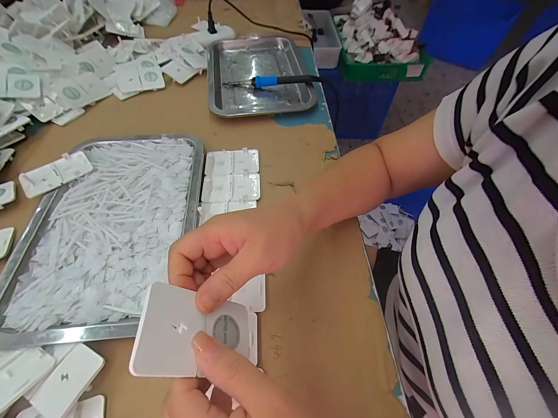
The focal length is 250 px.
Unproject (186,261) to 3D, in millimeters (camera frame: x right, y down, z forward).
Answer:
(-69, 39, 183)

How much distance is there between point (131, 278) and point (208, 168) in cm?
19.0

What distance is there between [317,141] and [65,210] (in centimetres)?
39.4

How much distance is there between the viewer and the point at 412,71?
121.8 cm

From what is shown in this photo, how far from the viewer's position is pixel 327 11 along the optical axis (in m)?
1.606

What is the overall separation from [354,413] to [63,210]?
0.425m

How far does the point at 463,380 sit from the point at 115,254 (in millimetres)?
369

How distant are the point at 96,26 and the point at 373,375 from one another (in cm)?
94.5

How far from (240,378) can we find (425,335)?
17.1 centimetres

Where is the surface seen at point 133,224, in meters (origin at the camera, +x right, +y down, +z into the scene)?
(-0.194, 0.021, 0.328)

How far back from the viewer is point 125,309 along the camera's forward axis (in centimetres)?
27.1

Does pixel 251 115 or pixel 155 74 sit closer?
pixel 251 115

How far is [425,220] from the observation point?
250 mm

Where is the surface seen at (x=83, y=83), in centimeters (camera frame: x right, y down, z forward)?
(-39.0, -25.1, 49.1)

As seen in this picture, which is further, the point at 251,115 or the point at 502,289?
the point at 251,115

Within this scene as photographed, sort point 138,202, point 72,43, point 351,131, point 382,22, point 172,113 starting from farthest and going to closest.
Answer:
1. point 351,131
2. point 382,22
3. point 72,43
4. point 172,113
5. point 138,202

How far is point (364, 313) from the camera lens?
28.0cm

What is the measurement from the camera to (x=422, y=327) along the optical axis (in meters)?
0.223

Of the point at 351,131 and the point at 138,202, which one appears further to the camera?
the point at 351,131

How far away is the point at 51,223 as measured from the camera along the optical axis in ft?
1.079

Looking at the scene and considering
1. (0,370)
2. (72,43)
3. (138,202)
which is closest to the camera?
(0,370)

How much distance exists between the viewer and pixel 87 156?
1.273 ft

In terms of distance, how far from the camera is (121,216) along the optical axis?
1.096 feet
